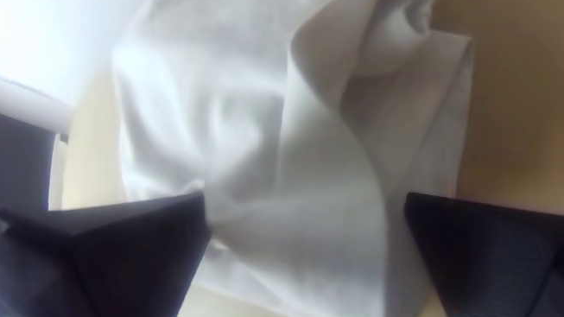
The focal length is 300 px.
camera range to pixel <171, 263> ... 8.0 centimeters.
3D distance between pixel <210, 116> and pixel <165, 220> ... 6.2 centimeters.
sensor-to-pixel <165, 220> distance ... 7.7 centimeters.
